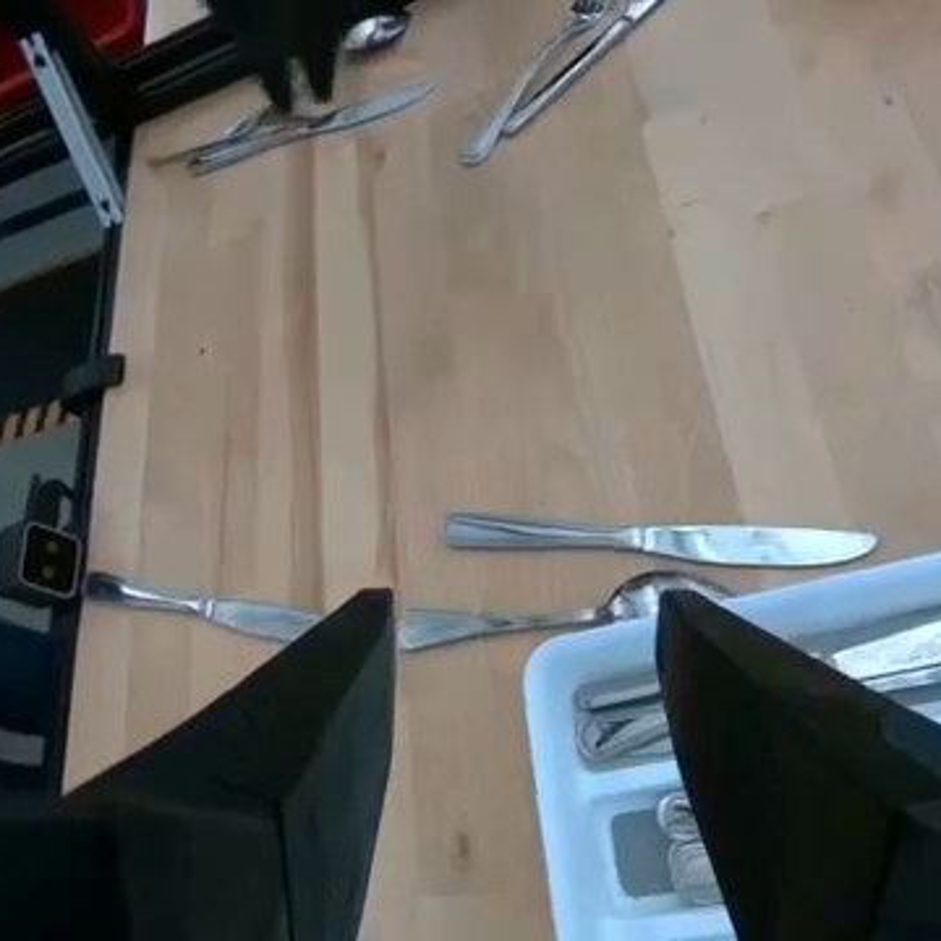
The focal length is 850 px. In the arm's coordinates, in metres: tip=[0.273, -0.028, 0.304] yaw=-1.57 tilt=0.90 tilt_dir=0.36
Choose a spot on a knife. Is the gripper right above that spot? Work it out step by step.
Knife: pixel (660, 544)
Going straight down, the gripper lands at: (757, 810)
Error right in the image ≈ -0.028 m
Error up in the image ≈ 0.125 m
Image right, in the arm's axes = (cos(yaw), sin(yaw)) = (cos(-1.57), sin(-1.57)) = (0.001, -1.000)
Image up, in the arm's axes = (-sin(yaw), cos(yaw)) = (1.000, 0.001)
Move = error right × image right + error up × image up = -0.028 × (0.001, -1.000) + 0.125 × (1.000, 0.001) = (0.125, 0.028) m
Goal = tip + move = (0.273, -0.028) + (0.125, 0.028) = (0.398, 0.000) m
Length of the move = √(0.125² + 0.028²) = 0.128 m
Lined up (within 0.02 m)? 0.128 ≥ 0.02, so no
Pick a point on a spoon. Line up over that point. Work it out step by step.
Spoon: pixel (453, 628)
Going straight down, the gripper lands at: (757, 810)
Error right in the image ≈ -0.140 m
Error up in the image ≈ 0.094 m
Image right, in the arm's axes = (cos(yaw), sin(yaw)) = (cos(-1.57), sin(-1.57)) = (0.001, -1.000)
Image up, in the arm's axes = (-sin(yaw), cos(yaw)) = (1.000, 0.001)
Move = error right × image right + error up × image up = -0.140 × (0.001, -1.000) + 0.094 × (1.000, 0.001) = (0.094, 0.140) m
Goal = tip + move = (0.273, -0.028) + (0.094, 0.140) = (0.367, 0.112) m
Length of the move = √(0.094² + 0.140²) = 0.169 m
Lined up before the move (within 0.02 m)? 0.169 ≥ 0.02, so no
